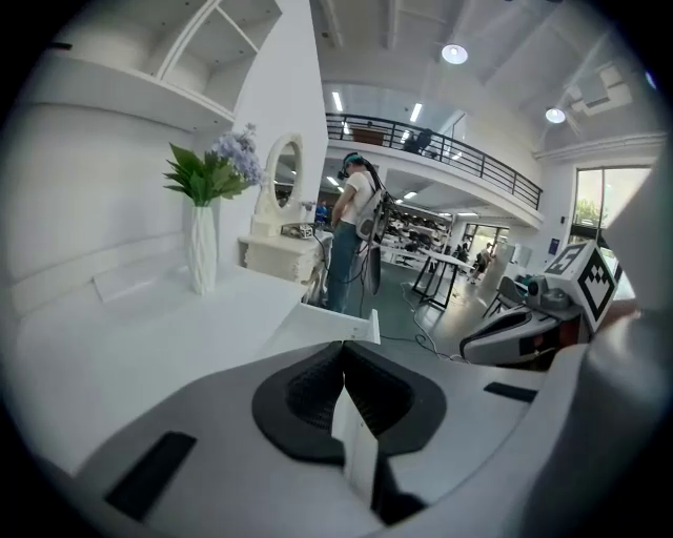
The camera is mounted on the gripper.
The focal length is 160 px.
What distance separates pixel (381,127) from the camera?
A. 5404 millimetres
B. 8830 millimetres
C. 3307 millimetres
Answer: C
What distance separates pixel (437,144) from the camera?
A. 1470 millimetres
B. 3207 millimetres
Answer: B
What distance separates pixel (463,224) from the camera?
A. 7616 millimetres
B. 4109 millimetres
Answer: B
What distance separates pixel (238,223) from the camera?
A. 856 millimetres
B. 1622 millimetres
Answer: A
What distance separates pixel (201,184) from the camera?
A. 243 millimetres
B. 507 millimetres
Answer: A
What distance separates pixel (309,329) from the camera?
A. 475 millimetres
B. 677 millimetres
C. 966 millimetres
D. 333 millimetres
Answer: A
